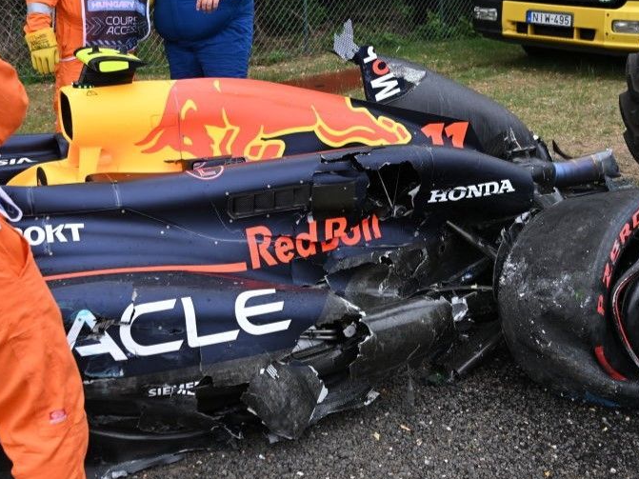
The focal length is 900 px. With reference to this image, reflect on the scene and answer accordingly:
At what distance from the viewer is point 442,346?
10.8 feet

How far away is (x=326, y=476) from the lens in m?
2.92

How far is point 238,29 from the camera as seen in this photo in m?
4.94

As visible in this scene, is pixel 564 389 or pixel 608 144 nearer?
pixel 564 389

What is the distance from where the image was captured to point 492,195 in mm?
3388

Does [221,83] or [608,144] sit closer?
[221,83]

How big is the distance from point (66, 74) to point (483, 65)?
6465mm

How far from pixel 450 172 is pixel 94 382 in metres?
1.43

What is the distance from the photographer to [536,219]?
3.25 metres

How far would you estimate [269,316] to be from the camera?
293 cm

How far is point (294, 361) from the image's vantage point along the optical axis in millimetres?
2992

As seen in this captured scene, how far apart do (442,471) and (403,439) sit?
0.22 metres

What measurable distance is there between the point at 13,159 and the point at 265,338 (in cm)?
132

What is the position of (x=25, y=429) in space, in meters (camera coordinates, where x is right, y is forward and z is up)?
(-0.74, 2.32, -0.48)

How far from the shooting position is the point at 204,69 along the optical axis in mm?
4990

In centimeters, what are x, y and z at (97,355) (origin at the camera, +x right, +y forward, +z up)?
(-67, 276, -35)

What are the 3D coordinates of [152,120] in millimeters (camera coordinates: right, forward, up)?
(-595, 3253, 426)

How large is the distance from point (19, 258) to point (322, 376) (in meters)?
1.16

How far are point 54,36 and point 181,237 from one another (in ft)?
6.84

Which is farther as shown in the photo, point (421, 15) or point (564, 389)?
point (421, 15)

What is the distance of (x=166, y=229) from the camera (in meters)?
2.97

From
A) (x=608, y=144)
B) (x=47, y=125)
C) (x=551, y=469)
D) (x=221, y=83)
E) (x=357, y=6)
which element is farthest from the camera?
(x=357, y=6)

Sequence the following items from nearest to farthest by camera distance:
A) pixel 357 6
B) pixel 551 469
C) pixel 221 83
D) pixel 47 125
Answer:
pixel 551 469
pixel 221 83
pixel 47 125
pixel 357 6
